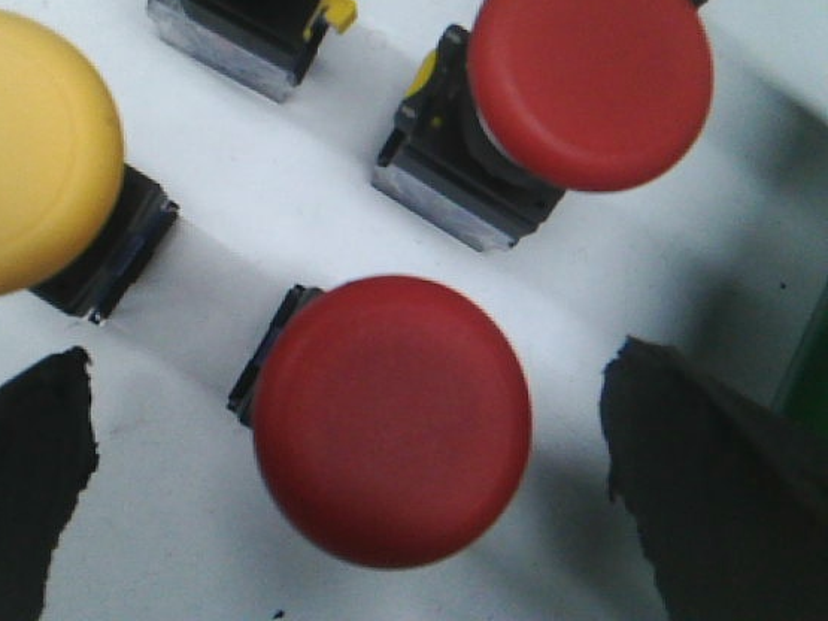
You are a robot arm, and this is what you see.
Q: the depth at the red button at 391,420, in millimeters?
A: Roughly 96 mm.
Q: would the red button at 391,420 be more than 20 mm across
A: Yes.
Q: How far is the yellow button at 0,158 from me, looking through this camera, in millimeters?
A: Roughly 93 mm.
